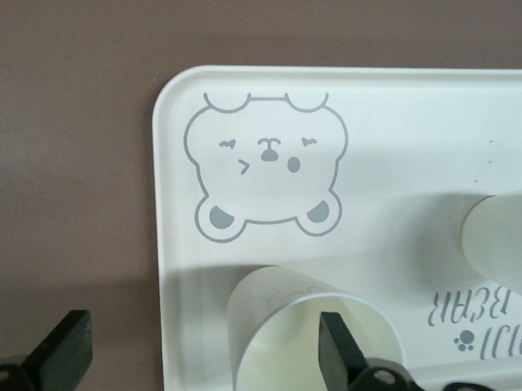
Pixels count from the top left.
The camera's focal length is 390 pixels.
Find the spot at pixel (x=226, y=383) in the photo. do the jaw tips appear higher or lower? higher
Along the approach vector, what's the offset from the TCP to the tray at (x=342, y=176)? about 9.0 cm
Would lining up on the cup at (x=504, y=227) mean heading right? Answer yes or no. yes
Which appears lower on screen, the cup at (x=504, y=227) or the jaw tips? the jaw tips
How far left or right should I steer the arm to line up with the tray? right by 8.3 cm
